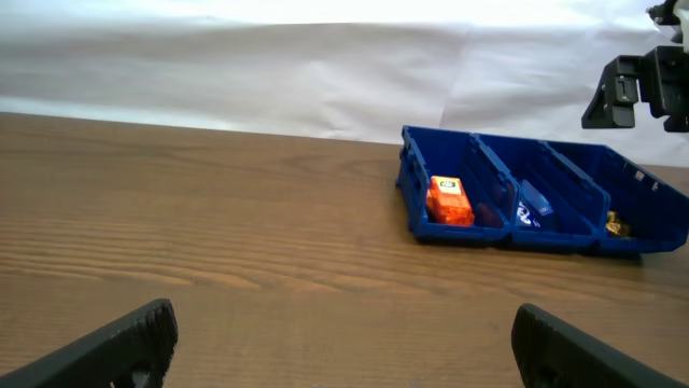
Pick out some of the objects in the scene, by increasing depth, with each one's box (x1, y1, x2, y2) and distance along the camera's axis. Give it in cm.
orange box: [426, 176, 475, 226]; 39.4 cm
blue plastic bin: [479, 135, 609, 250]; 40.0 cm
blue plastic bin: [549, 142, 689, 253]; 40.0 cm
blue packet: [517, 200, 542, 230]; 42.0 cm
gold wrapped item: [606, 211, 631, 237]; 42.7 cm
blue packet: [520, 179, 557, 231]; 42.8 cm
blue plastic bin: [396, 126, 516, 242]; 49.5 cm

